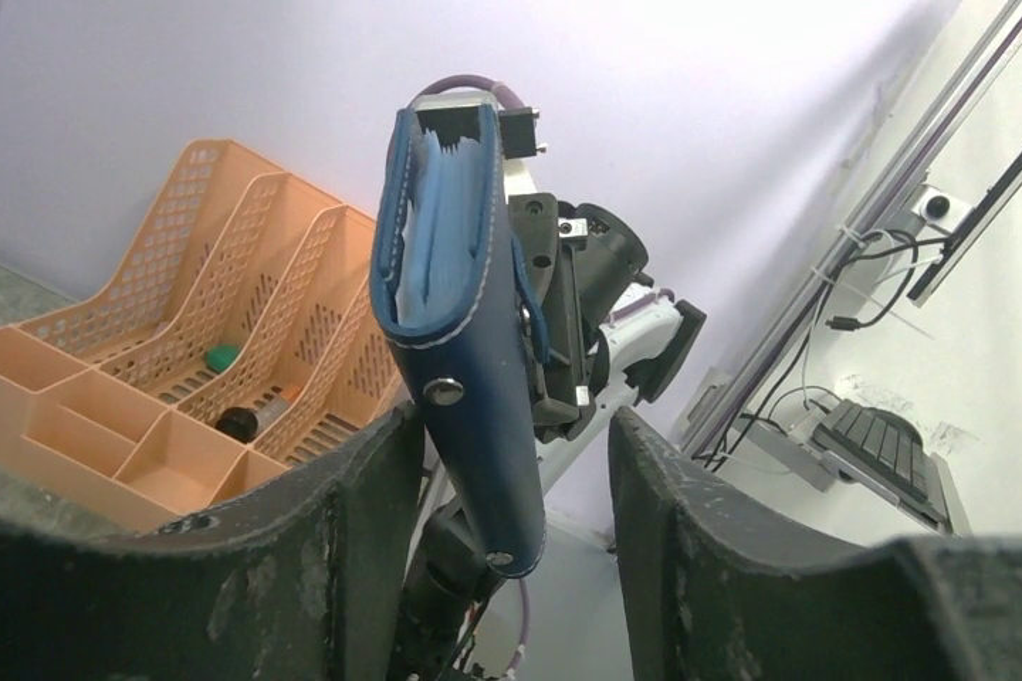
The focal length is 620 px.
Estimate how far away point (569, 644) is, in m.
0.697
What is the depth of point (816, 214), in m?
0.789
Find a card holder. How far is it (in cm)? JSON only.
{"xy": [447, 291], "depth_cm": 10.8}
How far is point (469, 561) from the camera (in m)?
0.550
